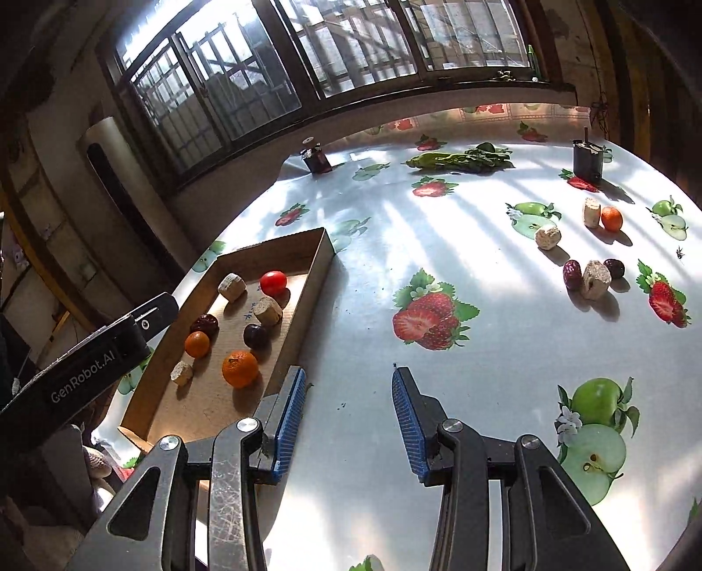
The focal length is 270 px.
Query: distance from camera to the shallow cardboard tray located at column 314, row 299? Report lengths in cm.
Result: 27.9 cm.
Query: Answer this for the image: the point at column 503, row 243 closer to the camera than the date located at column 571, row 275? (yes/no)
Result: No.
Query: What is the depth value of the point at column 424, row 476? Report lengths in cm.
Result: 6.4 cm.
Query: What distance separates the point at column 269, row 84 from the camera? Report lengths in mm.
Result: 1158 mm.
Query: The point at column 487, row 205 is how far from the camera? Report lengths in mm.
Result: 306 mm.
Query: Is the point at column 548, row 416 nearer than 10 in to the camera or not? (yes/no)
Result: Yes.
